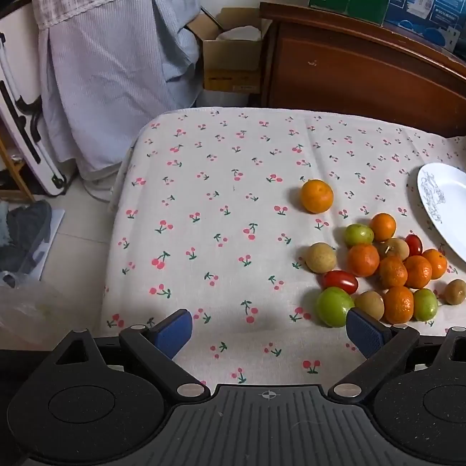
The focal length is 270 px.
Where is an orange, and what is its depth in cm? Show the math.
Location: (315, 191)
Endpoints: (317, 179), (317, 213)
Span in pixels = 213 - 179 = 34 px
Actual span ≈ 3.4 cm
Distance from the camera = focal length × actual span / span in pixels = 270 × 3.4 / 34 = 27.0 cm
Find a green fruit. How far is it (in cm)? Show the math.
Location: (333, 303)
Endpoints: (325, 323), (342, 289)
Span in pixels = √((342 - 325)² + (323 - 289)²) = 38 px
Actual span ≈ 3.0 cm
Distance from the camera = focal length × actual span / span in pixels = 270 × 3.0 / 38 = 21.3 cm
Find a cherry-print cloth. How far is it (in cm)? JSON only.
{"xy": [212, 230], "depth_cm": 25.0}
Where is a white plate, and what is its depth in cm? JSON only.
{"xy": [465, 214], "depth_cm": 31.5}
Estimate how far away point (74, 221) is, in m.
0.615
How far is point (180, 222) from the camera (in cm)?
24.8
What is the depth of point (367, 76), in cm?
36.7
